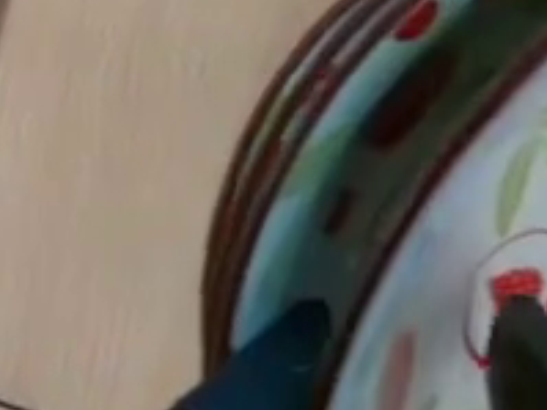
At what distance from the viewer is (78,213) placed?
199 mm

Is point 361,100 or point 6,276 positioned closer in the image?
point 361,100

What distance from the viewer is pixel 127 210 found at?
0.197 metres

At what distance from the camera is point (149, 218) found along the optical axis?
0.197m

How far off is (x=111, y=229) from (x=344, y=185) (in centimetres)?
10.9

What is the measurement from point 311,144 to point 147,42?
0.100 m

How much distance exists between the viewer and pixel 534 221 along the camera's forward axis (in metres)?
0.105

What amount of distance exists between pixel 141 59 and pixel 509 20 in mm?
107

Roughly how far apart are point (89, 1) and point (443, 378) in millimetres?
120

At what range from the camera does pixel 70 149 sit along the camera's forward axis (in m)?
0.196

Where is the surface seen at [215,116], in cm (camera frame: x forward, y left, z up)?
(19.1, 1.2, 1.9)

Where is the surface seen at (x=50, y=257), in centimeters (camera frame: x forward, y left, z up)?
(20.2, 4.9, -1.1)

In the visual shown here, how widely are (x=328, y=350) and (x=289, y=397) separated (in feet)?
0.040

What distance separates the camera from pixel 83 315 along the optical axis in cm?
20.4

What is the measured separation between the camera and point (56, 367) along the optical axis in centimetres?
20.9

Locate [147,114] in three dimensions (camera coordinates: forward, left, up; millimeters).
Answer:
(192, 27, 19)

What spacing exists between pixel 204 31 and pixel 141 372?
78 millimetres

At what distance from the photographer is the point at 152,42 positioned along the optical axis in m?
0.189

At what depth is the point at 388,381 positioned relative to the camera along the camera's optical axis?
3.86 inches
